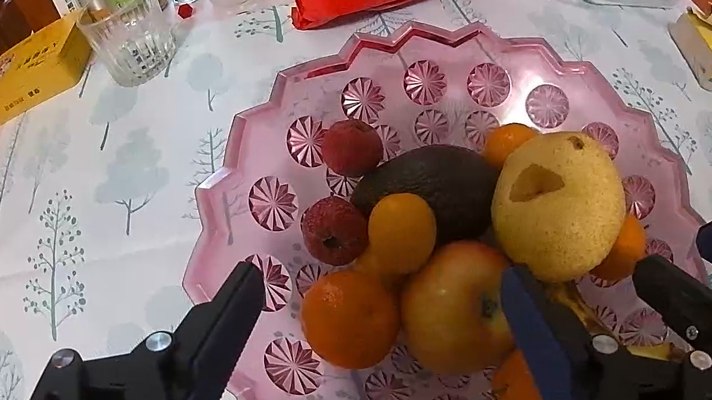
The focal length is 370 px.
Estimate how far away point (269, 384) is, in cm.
13.1
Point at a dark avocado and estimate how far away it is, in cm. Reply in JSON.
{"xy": [428, 185], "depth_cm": 18.2}
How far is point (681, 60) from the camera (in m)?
0.332
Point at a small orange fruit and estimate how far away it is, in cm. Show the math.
Location: (401, 233)
Opposite edges: (402, 193), (402, 273)
Span in the image = 273 − 193 = 80 px
True span ≈ 3.7 cm
Depth = focal length × true span / span in the image = 370 × 3.7 / 80 = 17.1 cm
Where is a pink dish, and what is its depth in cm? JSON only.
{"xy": [506, 47], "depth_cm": 22.4}
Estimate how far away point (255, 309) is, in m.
0.100
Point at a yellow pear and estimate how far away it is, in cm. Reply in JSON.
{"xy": [558, 206], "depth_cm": 14.1}
